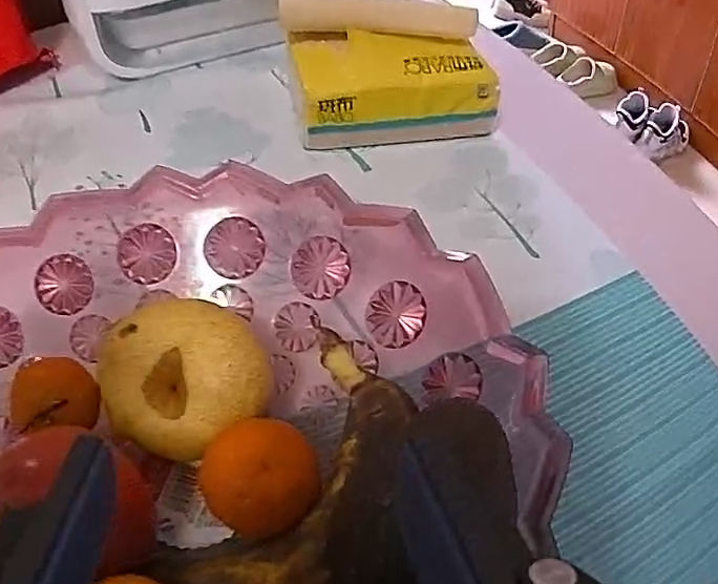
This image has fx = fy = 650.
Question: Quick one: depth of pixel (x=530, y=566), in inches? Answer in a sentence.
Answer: The camera is 3 inches from pixel (x=530, y=566).

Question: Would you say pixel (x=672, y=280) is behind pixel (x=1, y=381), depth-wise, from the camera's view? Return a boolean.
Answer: true

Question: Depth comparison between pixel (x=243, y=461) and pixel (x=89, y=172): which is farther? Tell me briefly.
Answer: Pixel (x=89, y=172), by depth.

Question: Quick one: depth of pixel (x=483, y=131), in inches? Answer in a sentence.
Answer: It's 17 inches away.

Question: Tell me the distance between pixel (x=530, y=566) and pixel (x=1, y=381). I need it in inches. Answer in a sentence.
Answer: They're about 10 inches apart.

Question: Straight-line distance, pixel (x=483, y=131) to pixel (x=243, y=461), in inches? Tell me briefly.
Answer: ~12 inches

